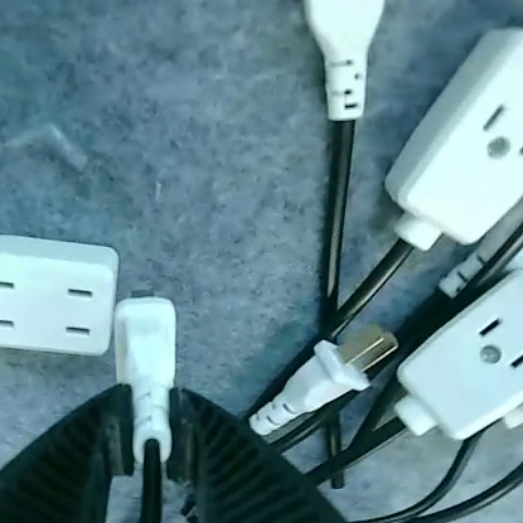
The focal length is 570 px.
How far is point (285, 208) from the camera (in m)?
0.168
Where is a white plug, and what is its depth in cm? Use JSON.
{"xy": [148, 338], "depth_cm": 13.5}
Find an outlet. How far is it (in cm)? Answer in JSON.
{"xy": [20, 291], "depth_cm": 15.9}
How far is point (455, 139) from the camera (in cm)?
14.5
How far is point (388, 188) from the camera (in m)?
0.161
